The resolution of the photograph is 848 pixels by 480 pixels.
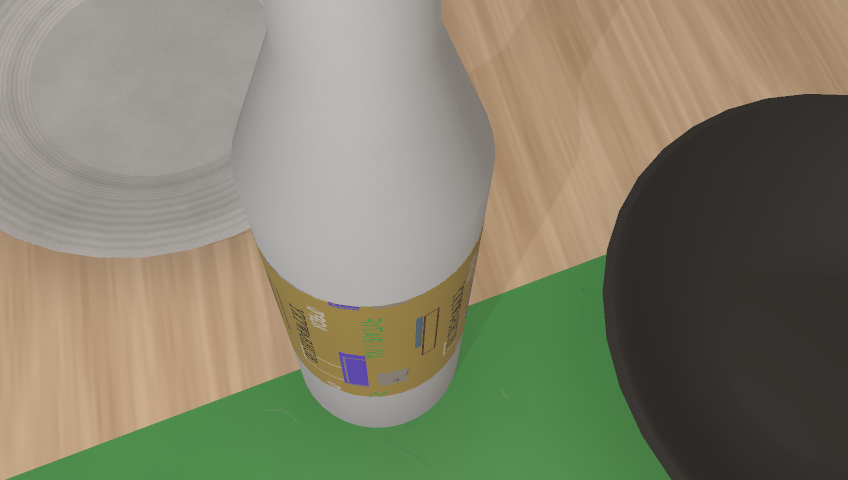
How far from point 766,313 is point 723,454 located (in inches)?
2.44

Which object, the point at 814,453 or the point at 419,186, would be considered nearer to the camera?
the point at 419,186

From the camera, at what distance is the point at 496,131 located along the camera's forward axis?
35.6 centimetres

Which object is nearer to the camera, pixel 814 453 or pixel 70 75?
pixel 814 453

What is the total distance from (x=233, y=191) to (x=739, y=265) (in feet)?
0.666

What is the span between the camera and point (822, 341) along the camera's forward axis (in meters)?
0.311

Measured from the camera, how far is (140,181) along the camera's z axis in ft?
1.096

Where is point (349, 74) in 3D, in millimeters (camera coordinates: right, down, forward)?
(-13, -28, 139)

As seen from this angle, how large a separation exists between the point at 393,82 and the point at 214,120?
8.85 inches

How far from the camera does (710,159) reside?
1.026 ft

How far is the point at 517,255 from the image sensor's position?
12.95 inches

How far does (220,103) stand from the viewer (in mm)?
354

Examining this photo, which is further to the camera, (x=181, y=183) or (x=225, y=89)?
(x=225, y=89)

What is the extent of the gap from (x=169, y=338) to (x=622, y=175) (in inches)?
7.70

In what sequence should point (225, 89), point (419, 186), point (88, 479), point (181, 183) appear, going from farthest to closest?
1. point (225, 89)
2. point (181, 183)
3. point (88, 479)
4. point (419, 186)

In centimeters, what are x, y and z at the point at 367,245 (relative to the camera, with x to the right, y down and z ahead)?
(-1.2, 0.1, 16.9)

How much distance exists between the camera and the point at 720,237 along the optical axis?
32.3 centimetres

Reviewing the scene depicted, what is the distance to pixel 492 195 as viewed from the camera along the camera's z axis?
34.1cm

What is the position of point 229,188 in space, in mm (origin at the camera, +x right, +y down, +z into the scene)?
(-78, -21, 327)

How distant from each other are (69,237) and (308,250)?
0.179 metres

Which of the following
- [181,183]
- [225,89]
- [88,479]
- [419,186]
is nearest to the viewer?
[419,186]

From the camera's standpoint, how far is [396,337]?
0.704 feet

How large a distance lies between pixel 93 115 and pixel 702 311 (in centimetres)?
26.4
